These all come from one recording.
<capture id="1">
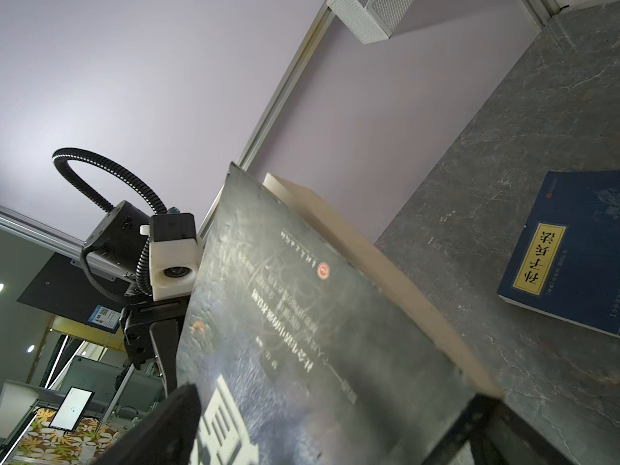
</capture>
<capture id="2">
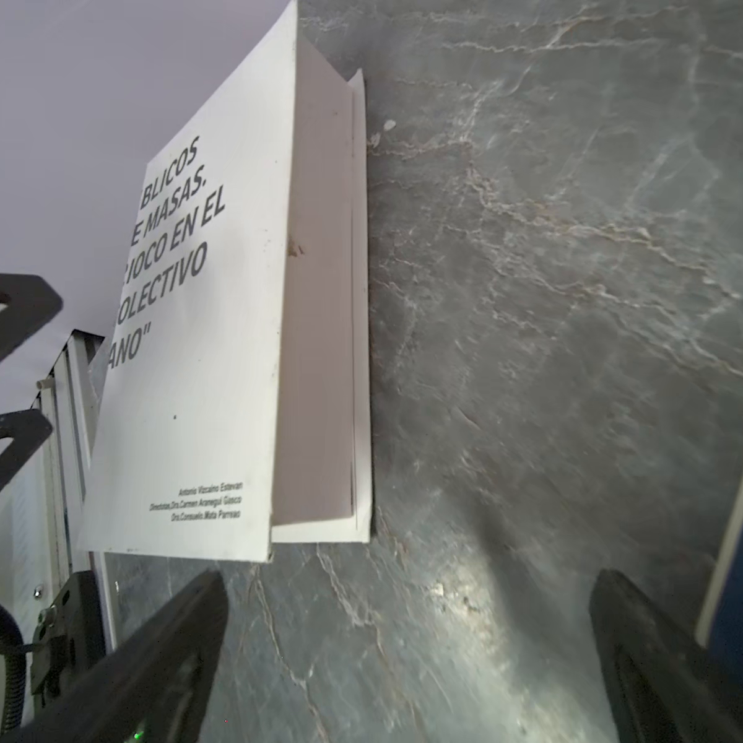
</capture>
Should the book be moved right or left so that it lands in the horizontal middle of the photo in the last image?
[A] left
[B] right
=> B
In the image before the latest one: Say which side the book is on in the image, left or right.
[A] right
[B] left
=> A
